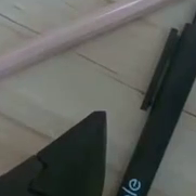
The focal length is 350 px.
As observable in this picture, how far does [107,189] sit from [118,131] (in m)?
0.02

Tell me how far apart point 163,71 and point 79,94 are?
0.03 metres

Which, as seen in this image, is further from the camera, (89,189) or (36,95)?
(36,95)

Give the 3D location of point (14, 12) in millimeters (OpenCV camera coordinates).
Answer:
(-27, -29, 118)

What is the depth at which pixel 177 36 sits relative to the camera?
0.12 meters

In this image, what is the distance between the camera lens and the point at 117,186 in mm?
129

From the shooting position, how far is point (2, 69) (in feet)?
0.39

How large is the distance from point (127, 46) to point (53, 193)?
68 millimetres

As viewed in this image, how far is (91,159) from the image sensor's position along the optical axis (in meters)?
0.08

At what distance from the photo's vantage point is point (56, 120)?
4.90 inches

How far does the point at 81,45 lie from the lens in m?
0.12

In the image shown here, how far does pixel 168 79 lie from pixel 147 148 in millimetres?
25

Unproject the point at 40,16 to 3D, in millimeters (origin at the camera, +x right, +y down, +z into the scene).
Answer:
(-19, -27, 118)

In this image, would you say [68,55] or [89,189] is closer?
[89,189]

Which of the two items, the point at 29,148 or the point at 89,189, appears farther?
the point at 29,148

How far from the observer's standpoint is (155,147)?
0.12m

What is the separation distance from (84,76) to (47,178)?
2.32 inches

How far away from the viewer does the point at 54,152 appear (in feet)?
0.26

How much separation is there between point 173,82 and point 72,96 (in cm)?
3.5

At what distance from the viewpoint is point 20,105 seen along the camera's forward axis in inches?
4.87

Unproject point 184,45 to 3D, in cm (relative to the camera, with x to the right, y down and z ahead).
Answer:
(2.9, -1.8, 11.4)
